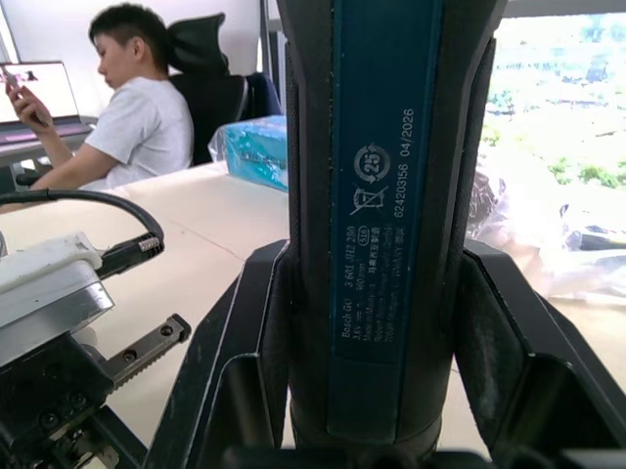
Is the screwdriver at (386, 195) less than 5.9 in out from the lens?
yes
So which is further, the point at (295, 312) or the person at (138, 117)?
the person at (138, 117)
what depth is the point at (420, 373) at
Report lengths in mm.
78 mm
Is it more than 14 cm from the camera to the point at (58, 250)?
no
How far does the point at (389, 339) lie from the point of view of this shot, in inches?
2.9 in
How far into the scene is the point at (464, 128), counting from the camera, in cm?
6.1 cm
